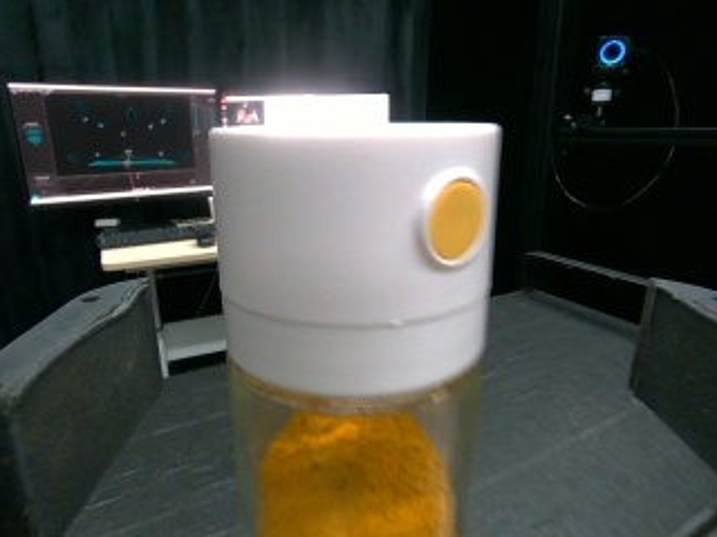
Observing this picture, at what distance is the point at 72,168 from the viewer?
1383 millimetres

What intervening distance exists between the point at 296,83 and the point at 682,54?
1.198 metres

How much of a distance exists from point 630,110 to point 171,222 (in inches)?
53.42

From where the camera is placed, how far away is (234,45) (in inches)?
66.13

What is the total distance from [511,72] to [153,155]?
1.106 meters

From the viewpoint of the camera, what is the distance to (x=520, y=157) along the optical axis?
55.49 inches

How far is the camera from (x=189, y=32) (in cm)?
160.6

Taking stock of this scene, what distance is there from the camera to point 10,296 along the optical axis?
60.73 inches

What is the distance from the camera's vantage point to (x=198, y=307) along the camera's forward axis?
142.4cm

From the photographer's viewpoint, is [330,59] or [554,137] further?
[330,59]

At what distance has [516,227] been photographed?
4.762 feet

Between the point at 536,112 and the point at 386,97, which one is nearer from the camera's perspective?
the point at 536,112

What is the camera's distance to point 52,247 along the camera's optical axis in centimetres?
157.0

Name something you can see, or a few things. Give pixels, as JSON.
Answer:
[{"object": "jar", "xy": [352, 336]}]

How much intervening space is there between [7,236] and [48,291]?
21.5 cm

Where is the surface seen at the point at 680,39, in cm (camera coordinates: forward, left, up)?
(109.0, -71.2, 51.0)

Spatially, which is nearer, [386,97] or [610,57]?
[610,57]

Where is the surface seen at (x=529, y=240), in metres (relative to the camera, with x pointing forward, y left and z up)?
(1.360, -0.474, 0.078)
